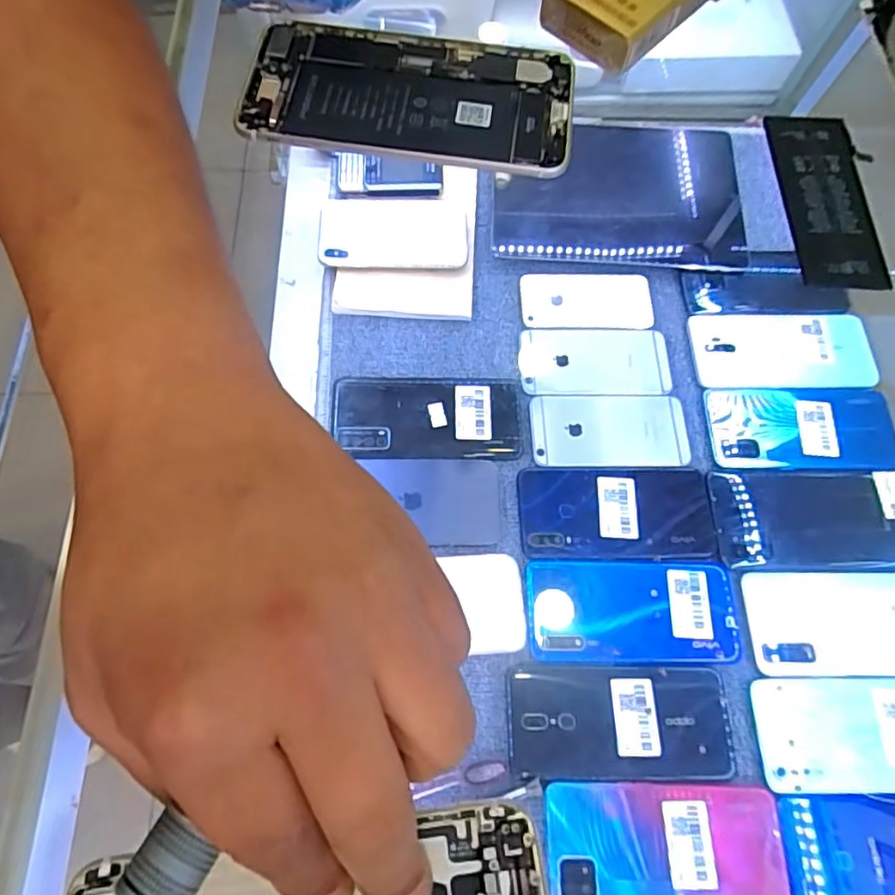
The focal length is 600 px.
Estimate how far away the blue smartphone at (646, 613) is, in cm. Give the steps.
Edge pixels: (528, 613), (737, 613)
True span parallel to the image plane ≈ 16.3 cm
Span in pixels = 737 − 528 = 209 px
Distance = focal length × true span ÷ span in pixels = 600 × 16.3 ÷ 209 = 46.8 cm
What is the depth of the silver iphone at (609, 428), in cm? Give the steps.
Edge pixels: (531, 432), (686, 432)
True span parallel to the image plane ≈ 13.6 cm
Span in pixels = 686 − 531 = 155 px
Distance = focal length × true span ÷ span in pixels = 600 × 13.6 ÷ 155 = 52.6 cm
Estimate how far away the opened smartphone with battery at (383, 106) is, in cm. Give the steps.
Edge pixels: (247, 80), (571, 119)
True span parallel to the image plane ≈ 15.7 cm
Span in pixels = √((571 − 247)² + (119 − 80)²) = 326 px
Distance = focal length × true span ÷ span in pixels = 600 × 15.7 ÷ 326 = 28.9 cm
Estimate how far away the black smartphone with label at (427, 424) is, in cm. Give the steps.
Edge pixels: (332, 419), (521, 419)
True span parallel to the image plane ≈ 16.5 cm
Span in pixels = 521 − 332 = 189 px
Distance = focal length × true span ÷ span in pixels = 600 × 16.5 ÷ 189 = 52.4 cm
